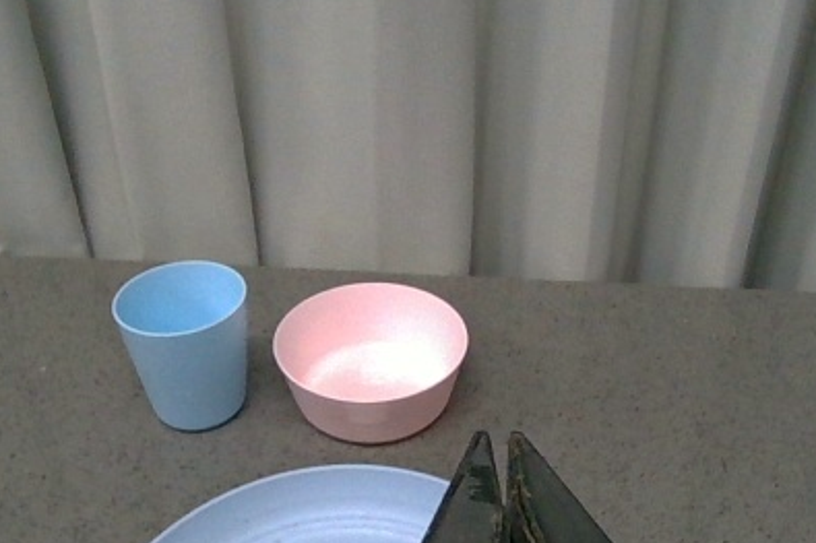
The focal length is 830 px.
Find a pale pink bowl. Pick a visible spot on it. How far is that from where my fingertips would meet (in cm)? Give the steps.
Where the fingertips would meet: at (474, 452), depth ~ 10.0 cm
Pale pink bowl: at (370, 352), depth ~ 55.5 cm
Forward = object depth - fingertip depth = 55.5 - 10.0 = 45.5 cm
Right of the fingertips ~ -3.4 cm
Down from the fingertips ~ 3.4 cm
Distance = sqrt(forward**2 + right**2 + down**2) = sqrt(45.5**2 + (-3.4)**2 + 3.4**2) = 45.8 cm
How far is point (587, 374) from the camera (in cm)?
54.7
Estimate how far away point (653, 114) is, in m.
0.613
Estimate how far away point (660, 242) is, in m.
0.660
